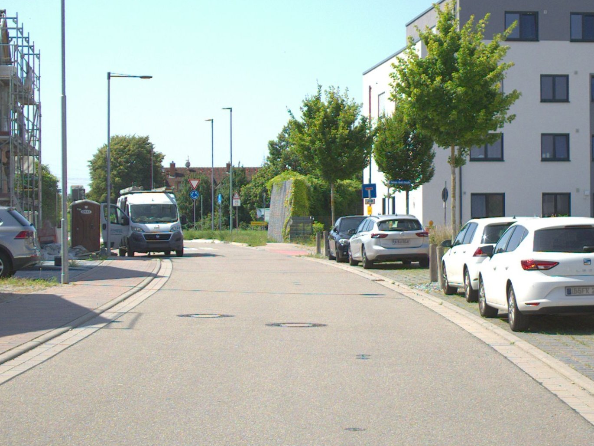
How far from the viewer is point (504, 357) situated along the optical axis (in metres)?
16.2

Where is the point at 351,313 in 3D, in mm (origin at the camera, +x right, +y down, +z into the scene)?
(827, 1373, 22595)

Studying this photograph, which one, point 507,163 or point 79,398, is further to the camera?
point 507,163

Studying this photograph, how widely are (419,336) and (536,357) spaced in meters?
2.67

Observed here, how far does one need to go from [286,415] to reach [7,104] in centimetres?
3971

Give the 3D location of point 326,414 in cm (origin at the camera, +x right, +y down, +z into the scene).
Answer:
(23, 146, 1135)

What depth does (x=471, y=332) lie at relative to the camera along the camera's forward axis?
19345 millimetres

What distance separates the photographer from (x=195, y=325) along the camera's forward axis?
20044 mm

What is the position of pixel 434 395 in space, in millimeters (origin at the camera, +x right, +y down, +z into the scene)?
(1175, 1461, 12666)

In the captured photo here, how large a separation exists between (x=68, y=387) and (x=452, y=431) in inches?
149

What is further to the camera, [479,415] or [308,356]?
[308,356]

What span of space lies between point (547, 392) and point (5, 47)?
39058mm

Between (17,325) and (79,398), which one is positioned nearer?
(79,398)

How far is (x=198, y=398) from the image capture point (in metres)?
12.1

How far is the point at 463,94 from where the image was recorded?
1183 inches

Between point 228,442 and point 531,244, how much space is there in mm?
9579

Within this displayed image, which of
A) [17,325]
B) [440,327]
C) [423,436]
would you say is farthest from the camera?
[440,327]

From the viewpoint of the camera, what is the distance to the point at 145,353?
16009 mm

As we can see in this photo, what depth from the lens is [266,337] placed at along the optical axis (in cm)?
1820

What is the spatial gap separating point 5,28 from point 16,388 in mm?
38347

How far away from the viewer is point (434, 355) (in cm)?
1611

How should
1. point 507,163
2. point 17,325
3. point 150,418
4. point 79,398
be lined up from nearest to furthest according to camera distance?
point 150,418, point 79,398, point 17,325, point 507,163

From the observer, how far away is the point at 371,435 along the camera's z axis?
1039cm
